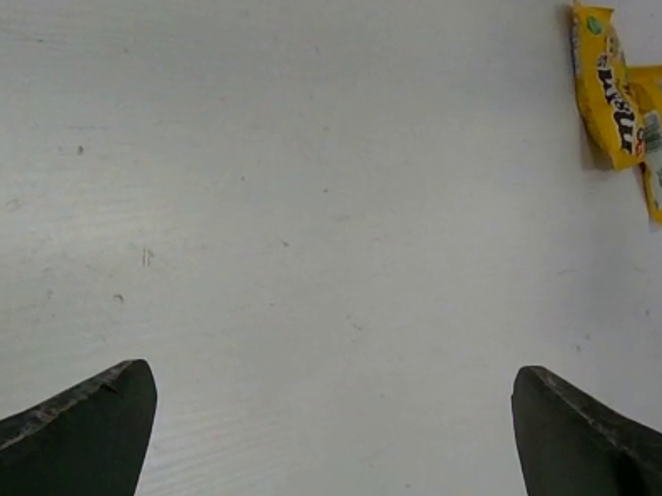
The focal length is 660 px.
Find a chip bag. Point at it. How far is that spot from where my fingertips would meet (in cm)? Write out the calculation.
Where the fingertips would meet: at (329, 379), depth ≈ 14.9 cm
Chip bag: at (609, 111), depth ≈ 47.3 cm
Forward = object depth - fingertip depth = 47.3 - 14.9 = 32.4 cm
Right of the fingertips ≈ 19.1 cm
Down from the fingertips ≈ -15.8 cm
Straight-line distance = sqrt(forward^2 + right^2 + down^2) = sqrt(32.4^2 + 19.1^2 + (-15.8)^2) = 40.8 cm
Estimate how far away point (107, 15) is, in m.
0.248
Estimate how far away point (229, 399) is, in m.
0.271
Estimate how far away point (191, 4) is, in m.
0.273
